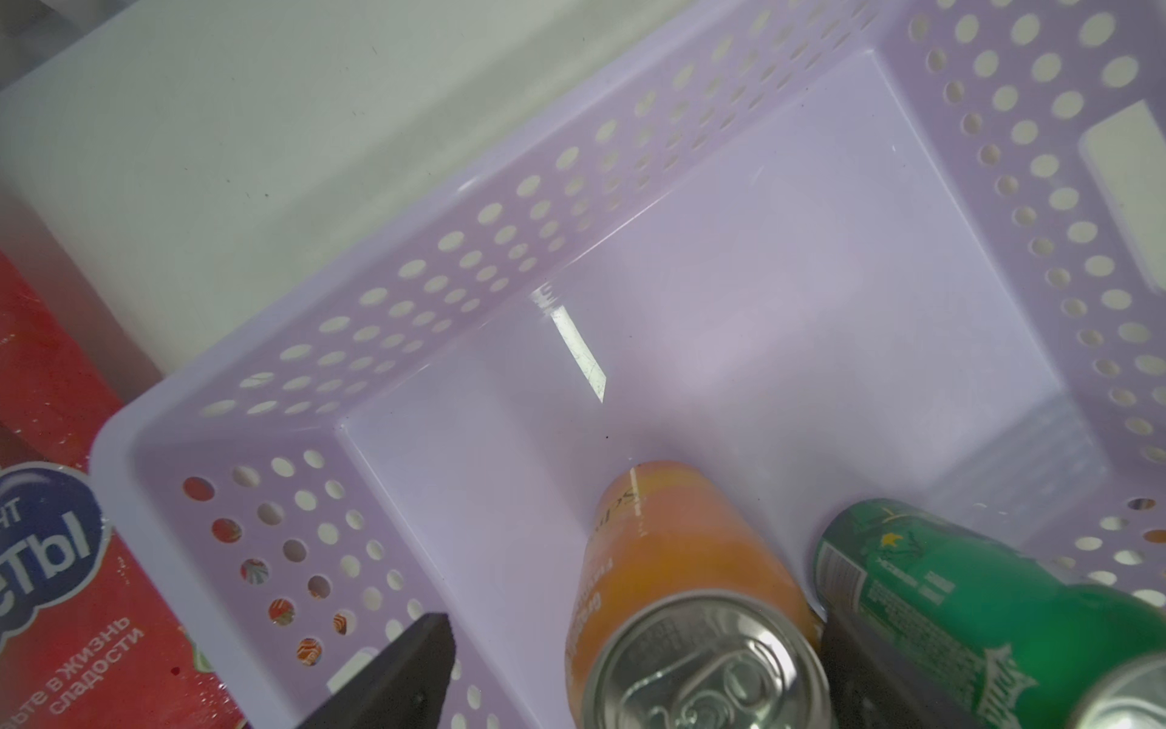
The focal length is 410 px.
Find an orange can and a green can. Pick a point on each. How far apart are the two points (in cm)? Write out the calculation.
Orange can: at (694, 624), depth ≈ 9.2 cm
Green can: at (1018, 636), depth ≈ 10.8 cm
Offset across the image ≈ 9.0 cm
Depth offset = 10.8 - 9.2 = 1.6 cm
Straight-line distance = √(offset across the image² + depth offset²) = √(9.0² + 1.6²) = 9.1 cm
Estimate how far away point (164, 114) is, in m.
0.197
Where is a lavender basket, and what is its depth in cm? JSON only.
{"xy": [803, 264], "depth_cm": 20.5}
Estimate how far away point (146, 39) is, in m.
0.196
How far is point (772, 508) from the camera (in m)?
0.207
